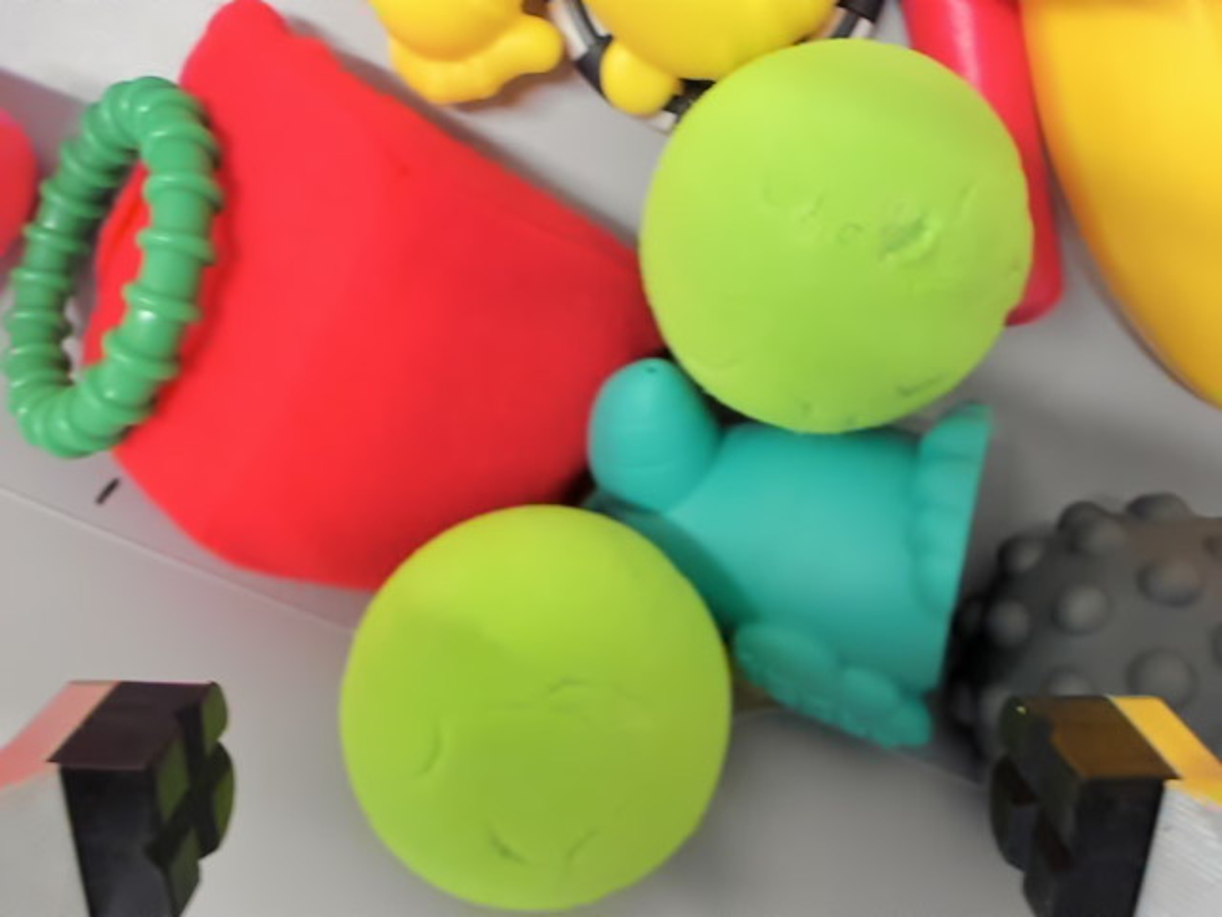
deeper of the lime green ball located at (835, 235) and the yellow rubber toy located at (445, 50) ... the yellow rubber toy
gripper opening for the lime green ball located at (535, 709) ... 5.3 centimeters
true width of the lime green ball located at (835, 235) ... 5.3 centimeters
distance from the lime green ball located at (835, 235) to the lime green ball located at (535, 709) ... 7.1 centimeters
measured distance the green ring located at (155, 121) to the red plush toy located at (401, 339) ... 4.9 centimeters
